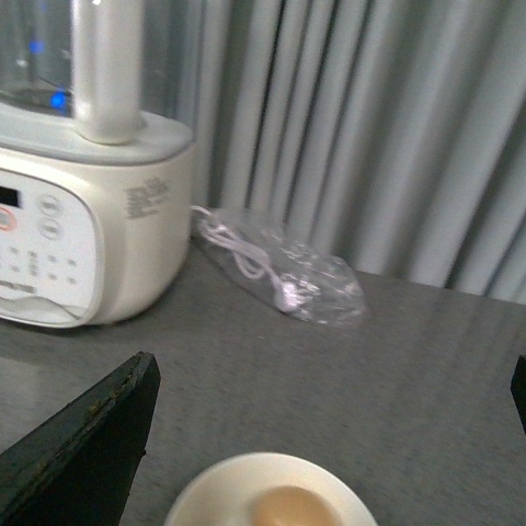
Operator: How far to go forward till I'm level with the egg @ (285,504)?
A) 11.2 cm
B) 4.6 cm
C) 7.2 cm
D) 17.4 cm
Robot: C) 7.2 cm
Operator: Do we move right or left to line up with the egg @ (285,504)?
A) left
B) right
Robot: A) left
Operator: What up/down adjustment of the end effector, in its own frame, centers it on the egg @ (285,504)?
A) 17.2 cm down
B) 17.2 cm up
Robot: A) 17.2 cm down
